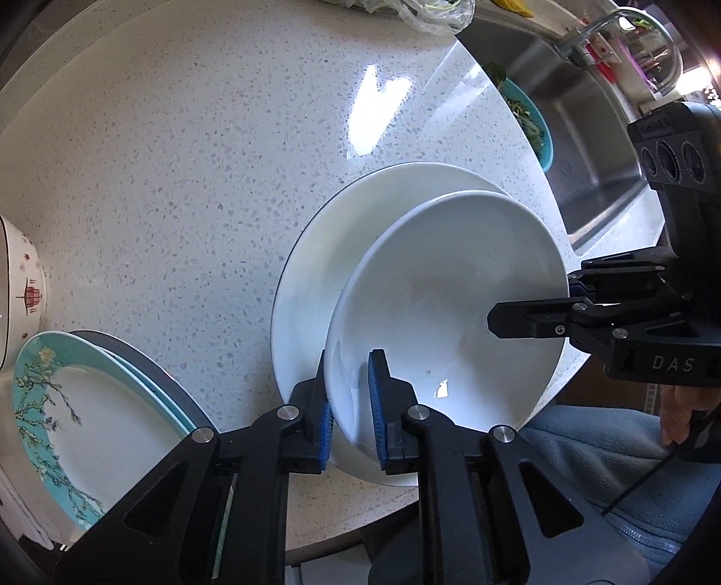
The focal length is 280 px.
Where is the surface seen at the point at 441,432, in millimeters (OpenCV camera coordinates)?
(25, 40, 70)

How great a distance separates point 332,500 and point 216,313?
169mm

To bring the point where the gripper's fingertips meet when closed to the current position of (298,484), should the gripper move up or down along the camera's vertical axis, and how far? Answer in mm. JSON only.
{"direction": "down", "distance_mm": 111}

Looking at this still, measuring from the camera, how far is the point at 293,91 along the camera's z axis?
0.596 ft

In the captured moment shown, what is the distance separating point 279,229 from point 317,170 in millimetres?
52

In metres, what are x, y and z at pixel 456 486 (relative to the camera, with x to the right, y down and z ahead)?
(0.024, 0.046, 0.051)

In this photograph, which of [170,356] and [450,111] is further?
[450,111]

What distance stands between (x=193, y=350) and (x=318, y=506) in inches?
6.12

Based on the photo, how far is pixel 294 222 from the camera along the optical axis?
7.12 inches

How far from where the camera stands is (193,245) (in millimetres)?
165

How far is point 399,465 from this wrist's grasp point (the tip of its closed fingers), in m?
0.07

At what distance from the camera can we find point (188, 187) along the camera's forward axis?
0.539 feet

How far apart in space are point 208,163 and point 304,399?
178 mm

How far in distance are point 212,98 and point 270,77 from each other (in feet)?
0.17

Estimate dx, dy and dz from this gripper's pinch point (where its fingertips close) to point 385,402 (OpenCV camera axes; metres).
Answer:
(0.011, 0.002, -0.042)

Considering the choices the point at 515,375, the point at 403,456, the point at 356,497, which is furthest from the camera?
the point at 356,497

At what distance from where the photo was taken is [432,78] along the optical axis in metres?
0.21

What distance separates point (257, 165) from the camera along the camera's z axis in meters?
0.18

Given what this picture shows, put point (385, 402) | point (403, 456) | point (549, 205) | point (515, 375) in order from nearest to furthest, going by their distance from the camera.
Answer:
point (403, 456) → point (385, 402) → point (515, 375) → point (549, 205)

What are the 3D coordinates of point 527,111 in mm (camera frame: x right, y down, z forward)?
(421, -443, 467)

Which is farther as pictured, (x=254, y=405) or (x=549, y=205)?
(x=549, y=205)

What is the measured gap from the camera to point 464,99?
0.21 m

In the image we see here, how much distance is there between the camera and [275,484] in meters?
0.05

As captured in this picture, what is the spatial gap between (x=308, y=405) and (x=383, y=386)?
0.03 m

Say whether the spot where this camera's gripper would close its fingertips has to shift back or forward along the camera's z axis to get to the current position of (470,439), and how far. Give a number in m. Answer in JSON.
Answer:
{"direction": "back", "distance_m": 0.061}

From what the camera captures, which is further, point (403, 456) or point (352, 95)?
point (352, 95)

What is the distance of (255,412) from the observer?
0.555 ft
